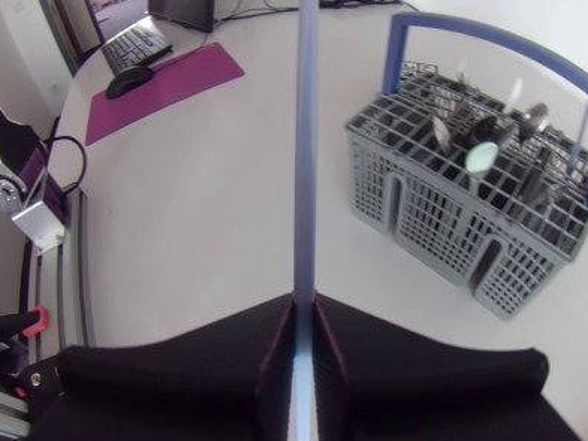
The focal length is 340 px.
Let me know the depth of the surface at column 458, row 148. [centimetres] 25.3 cm.
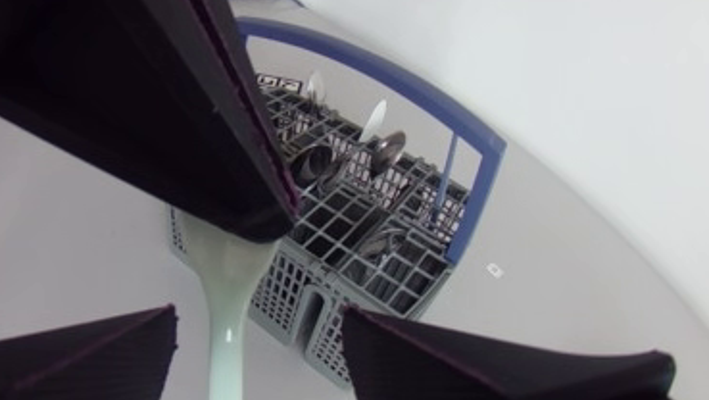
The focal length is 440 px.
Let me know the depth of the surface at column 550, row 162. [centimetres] 66.3 cm.
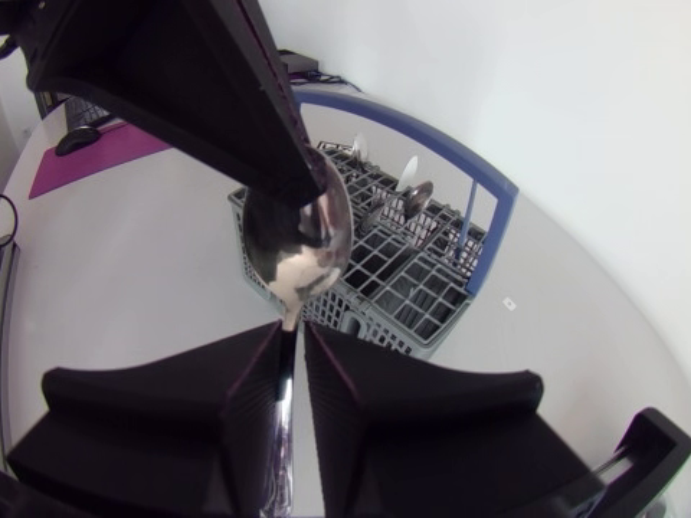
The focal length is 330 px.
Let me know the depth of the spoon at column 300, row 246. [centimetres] 9.6 cm.
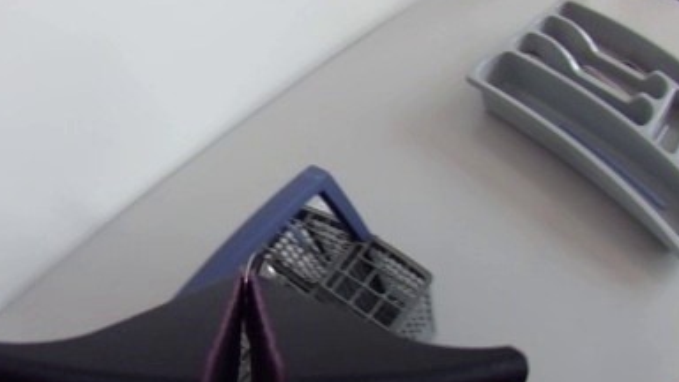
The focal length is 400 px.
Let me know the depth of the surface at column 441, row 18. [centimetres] 70.3 cm.
